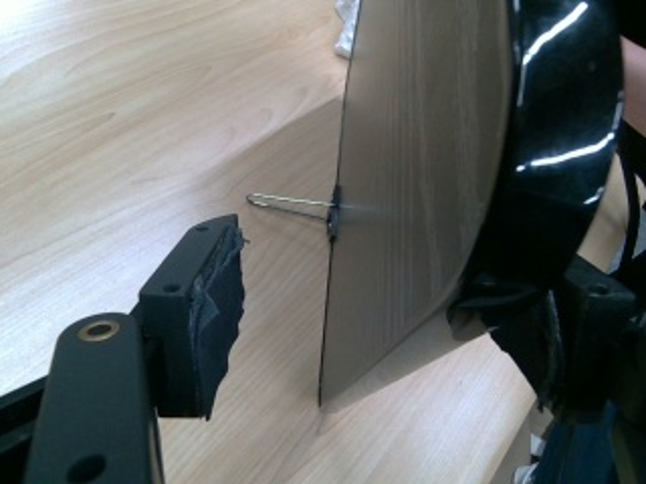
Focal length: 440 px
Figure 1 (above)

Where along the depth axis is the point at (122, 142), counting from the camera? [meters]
Around 0.332 m
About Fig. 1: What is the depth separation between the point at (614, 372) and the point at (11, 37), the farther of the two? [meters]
Around 0.257 m
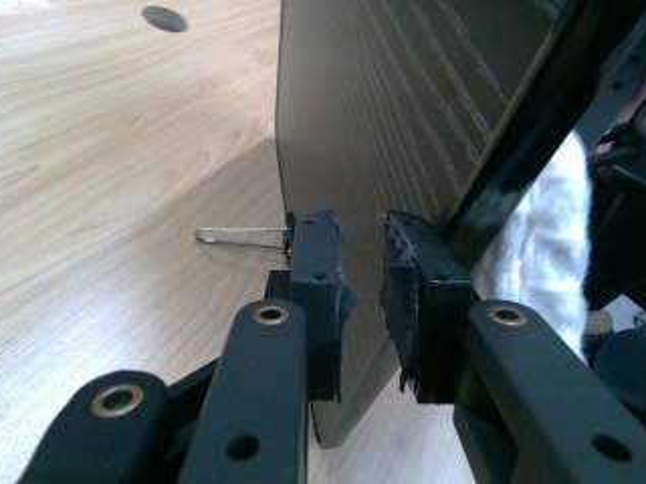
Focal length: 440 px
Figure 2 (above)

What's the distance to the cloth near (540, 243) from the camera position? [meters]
Around 0.121 m
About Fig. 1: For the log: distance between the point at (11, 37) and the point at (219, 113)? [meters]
Around 0.164 m
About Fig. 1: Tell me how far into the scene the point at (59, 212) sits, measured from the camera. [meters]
Around 0.297 m
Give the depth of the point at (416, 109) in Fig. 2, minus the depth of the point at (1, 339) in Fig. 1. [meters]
-0.145 m
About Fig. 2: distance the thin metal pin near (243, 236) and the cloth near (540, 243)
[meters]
Around 0.257 m
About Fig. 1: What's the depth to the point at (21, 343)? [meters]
Around 0.262 m
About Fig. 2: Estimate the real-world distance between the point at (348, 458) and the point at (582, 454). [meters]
Around 0.256 m
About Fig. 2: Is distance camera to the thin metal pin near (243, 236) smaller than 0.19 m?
No
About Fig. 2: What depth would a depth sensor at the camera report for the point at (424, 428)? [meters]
Around 0.314 m
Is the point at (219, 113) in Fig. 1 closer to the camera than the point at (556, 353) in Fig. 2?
No
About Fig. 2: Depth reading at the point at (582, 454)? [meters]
Around 0.048 m
